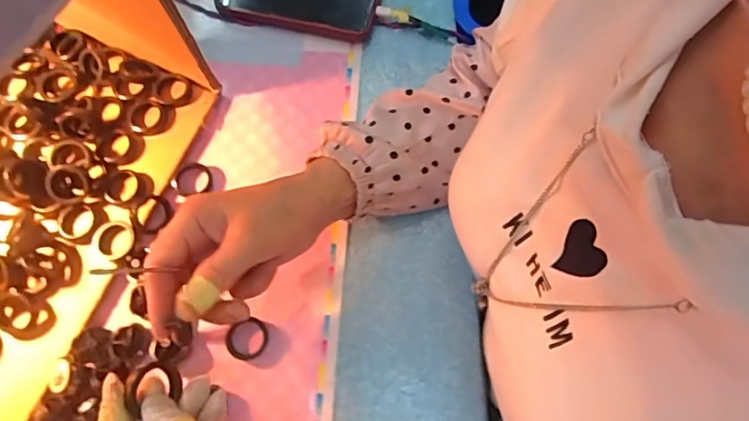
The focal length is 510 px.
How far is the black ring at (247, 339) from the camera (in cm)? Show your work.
Endpoints: (251, 316), (251, 362)
Real size ≈ 3.7 cm
Apparent size = 362 − 316 = 46 px
Depth = focal length × real size ÷ apparent size = 510 × 3.7 ÷ 46 = 41.0 cm
